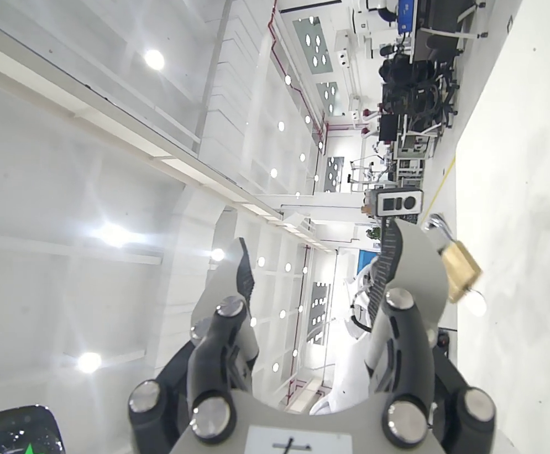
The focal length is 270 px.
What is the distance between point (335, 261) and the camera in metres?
6.573

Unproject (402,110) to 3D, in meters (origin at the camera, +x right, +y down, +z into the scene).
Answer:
(2.099, -1.917, 4.208)

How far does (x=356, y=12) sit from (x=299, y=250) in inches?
200.21

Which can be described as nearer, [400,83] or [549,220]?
[549,220]

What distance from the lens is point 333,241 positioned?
22.237 feet

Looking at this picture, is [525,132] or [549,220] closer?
[549,220]

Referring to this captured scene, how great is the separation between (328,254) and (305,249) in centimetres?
66.4

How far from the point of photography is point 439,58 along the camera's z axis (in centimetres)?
332.1

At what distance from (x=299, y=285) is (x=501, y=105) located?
6811 millimetres

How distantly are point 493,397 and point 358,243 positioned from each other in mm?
6352

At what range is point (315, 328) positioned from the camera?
6.397 m

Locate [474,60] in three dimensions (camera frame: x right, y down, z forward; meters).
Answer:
(2.277, -1.918, 2.782)

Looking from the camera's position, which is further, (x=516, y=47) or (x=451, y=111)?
(x=451, y=111)

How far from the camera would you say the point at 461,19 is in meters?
2.445

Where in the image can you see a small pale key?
(475,304)

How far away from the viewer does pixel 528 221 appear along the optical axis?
0.972 feet

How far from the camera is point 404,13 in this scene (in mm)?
2439

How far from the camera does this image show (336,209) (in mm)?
5781
